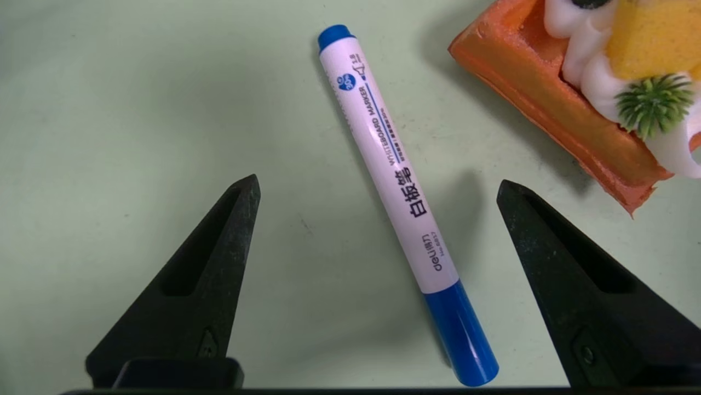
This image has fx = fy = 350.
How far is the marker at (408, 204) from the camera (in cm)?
13.1
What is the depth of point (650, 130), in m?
0.095
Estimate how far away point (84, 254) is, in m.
0.158
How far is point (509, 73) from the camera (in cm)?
11.4
